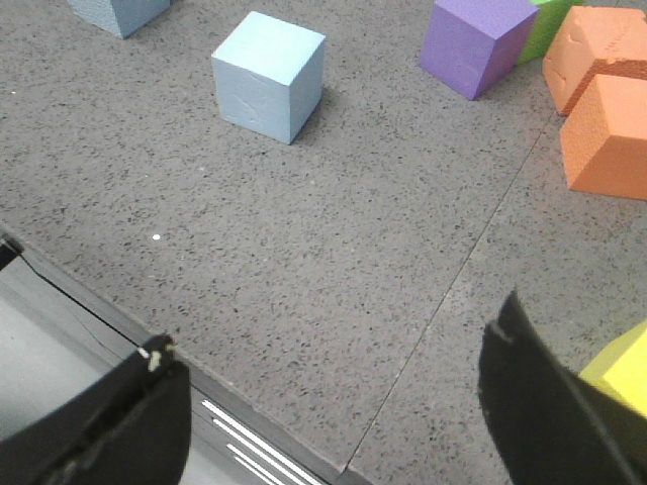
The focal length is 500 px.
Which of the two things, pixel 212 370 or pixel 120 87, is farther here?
pixel 120 87

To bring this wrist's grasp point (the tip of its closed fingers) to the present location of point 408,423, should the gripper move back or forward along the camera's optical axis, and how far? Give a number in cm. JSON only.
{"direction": "forward", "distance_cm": 15.7}

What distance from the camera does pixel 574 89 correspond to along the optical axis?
1.279 feet

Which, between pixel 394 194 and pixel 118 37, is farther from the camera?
pixel 118 37

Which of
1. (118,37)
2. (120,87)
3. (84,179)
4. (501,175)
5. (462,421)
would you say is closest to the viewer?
(462,421)

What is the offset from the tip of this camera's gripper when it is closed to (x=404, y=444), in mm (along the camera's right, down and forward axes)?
(42, 82, 152)

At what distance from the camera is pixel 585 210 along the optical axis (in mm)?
361

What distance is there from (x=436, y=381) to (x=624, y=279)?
0.15m

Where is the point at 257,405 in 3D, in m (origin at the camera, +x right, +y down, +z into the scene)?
(-0.035, 0.096, 0.275)

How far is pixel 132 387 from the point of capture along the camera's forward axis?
89 millimetres

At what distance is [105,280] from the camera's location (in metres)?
0.31

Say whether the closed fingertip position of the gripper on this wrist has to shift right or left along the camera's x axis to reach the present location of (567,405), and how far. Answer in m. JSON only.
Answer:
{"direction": "right", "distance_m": 0.036}

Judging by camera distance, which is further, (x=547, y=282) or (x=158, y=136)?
(x=158, y=136)

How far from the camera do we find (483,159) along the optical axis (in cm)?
38.2

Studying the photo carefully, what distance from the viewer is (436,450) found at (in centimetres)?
26.8

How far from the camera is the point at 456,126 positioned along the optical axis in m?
0.40

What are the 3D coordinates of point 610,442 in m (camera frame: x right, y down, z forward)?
(0.040, 0.029, 0.069)

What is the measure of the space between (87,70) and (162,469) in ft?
1.28

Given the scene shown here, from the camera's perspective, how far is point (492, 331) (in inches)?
4.27

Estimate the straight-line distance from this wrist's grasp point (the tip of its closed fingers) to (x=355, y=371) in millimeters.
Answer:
179

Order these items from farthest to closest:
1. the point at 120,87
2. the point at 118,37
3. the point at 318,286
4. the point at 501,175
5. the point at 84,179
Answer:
1. the point at 118,37
2. the point at 120,87
3. the point at 501,175
4. the point at 84,179
5. the point at 318,286

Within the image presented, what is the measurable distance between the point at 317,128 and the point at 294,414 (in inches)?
8.48

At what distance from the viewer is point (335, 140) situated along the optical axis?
1.260ft

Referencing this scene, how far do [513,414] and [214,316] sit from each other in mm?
228

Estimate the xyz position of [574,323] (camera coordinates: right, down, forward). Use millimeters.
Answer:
(158, 58, 312)

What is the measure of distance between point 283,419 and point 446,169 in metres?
0.21

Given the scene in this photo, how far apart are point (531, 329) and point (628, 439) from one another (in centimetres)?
3.7
